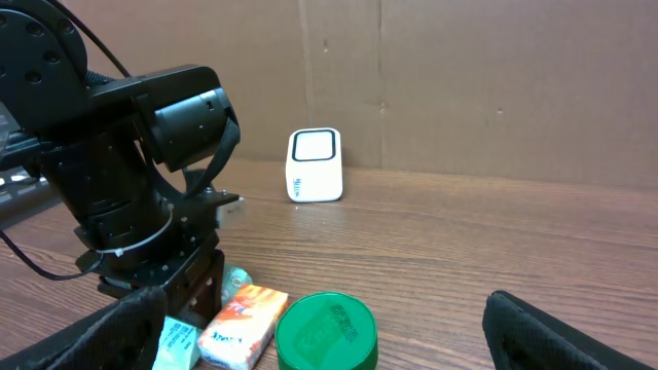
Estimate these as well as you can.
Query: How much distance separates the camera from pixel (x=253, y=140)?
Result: 74.4 cm from the camera.
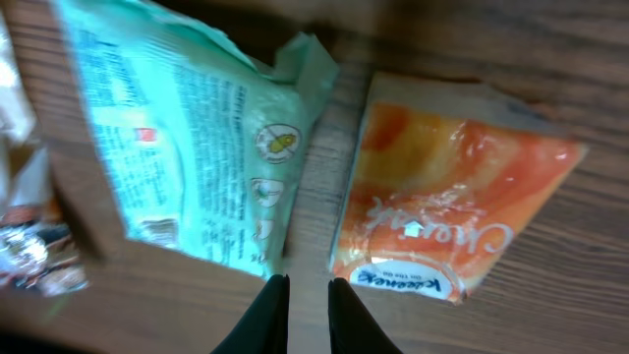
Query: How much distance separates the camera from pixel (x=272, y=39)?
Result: 9.7 cm from the camera.
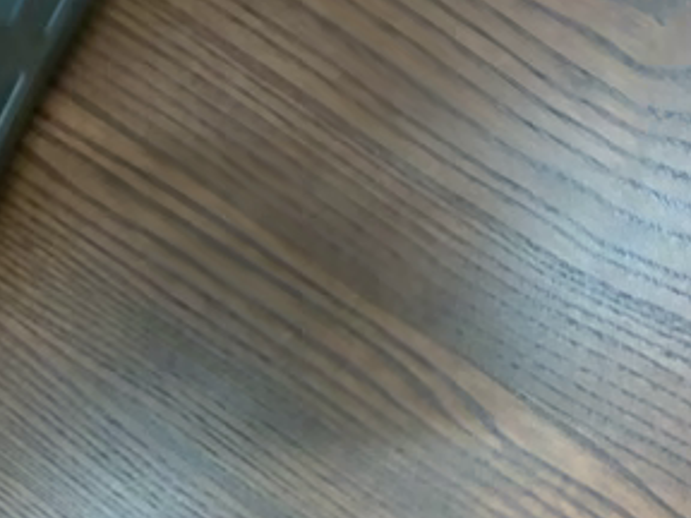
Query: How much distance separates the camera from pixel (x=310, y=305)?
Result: 23.7 cm from the camera.
